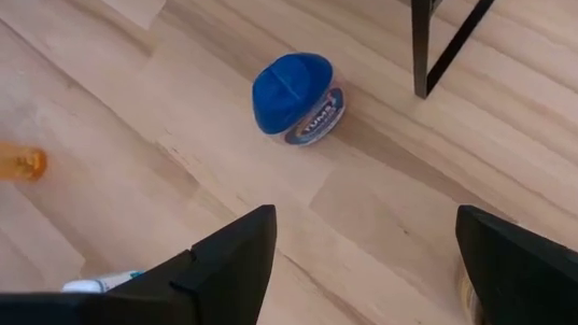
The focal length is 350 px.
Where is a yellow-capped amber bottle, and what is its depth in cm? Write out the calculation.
Pixel: (20, 160)
Edge pixels: (20, 145), (20, 180)
Apparent size = 180 - 145 = 35 px
Actual size: about 3.7 cm
Distance from the camera = focal length * actual size / apparent size = 350 * 3.7 / 35 = 37.0 cm
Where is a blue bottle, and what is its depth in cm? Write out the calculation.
Pixel: (298, 96)
Edge pixels: (255, 118), (337, 82)
Apparent size = sqrt((337 - 255)^2 + (118 - 82)^2) = 90 px
Actual size: about 6.7 cm
Distance from the camera = focal length * actual size / apparent size = 350 * 6.7 / 90 = 26.1 cm
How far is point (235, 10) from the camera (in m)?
0.367
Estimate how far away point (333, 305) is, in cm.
30.2
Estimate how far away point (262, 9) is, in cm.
36.0
